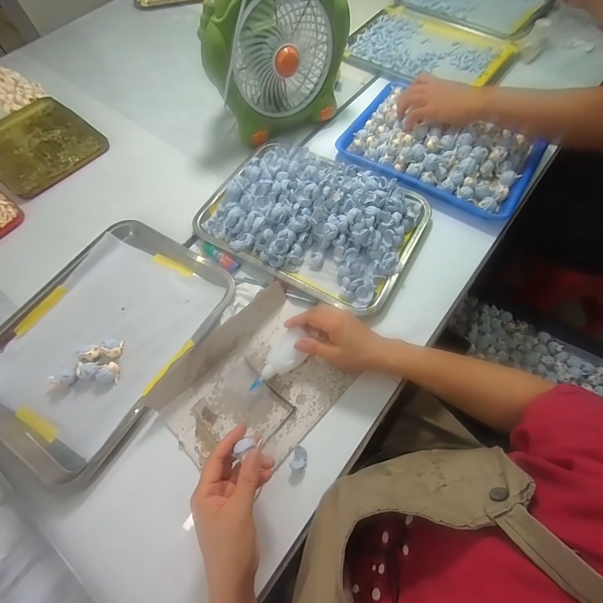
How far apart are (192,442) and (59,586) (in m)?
0.190

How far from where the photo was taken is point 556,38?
75.1cm

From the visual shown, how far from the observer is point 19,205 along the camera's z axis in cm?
59.4

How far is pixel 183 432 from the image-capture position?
1.370 ft

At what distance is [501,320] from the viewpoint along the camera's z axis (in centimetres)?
80.6

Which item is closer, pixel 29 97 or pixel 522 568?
pixel 522 568

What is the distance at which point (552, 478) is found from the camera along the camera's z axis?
0.734 ft

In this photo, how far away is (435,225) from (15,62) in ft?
3.609

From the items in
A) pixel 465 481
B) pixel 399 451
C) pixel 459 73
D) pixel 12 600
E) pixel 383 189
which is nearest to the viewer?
pixel 465 481

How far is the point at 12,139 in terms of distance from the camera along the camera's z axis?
2.249ft

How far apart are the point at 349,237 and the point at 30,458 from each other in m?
0.527

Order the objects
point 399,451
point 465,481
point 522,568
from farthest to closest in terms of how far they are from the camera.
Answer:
point 399,451, point 465,481, point 522,568

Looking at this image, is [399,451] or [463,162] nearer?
[399,451]

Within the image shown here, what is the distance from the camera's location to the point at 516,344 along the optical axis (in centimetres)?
78.2

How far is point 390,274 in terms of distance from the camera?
1.610 ft

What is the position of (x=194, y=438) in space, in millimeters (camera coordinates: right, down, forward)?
(-138, 176, 414)

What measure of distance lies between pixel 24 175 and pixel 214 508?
0.722 metres

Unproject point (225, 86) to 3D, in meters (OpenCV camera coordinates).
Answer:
(-0.126, -0.358, 0.536)

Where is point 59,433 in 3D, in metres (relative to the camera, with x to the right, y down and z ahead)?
(-0.320, 0.175, 0.425)

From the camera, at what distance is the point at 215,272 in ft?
1.677

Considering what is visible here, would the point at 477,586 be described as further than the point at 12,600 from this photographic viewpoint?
No

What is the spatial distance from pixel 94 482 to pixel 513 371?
0.524 metres

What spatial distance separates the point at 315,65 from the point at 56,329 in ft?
2.182
